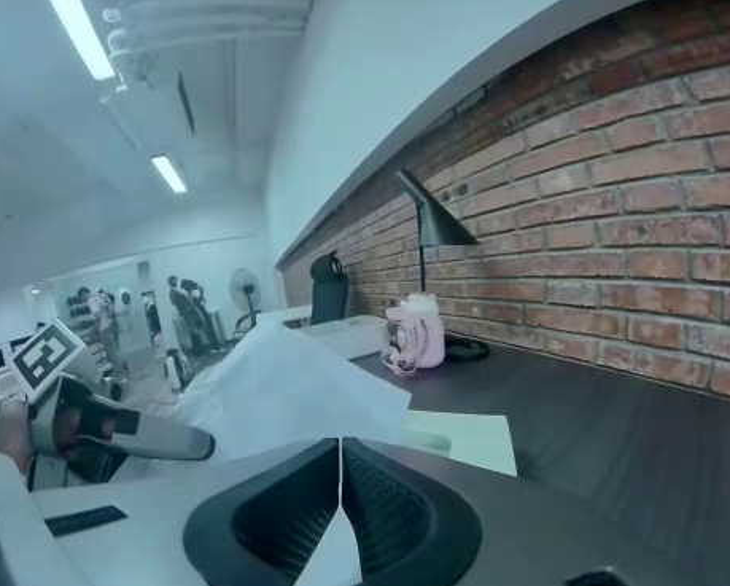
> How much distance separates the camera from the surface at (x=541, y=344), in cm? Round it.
51
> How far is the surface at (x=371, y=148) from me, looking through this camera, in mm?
820
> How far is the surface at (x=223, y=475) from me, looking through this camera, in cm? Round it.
6
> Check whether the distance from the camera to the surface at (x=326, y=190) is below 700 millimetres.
nope
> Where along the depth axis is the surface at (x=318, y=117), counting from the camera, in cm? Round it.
123
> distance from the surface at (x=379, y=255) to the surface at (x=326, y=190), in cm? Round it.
49
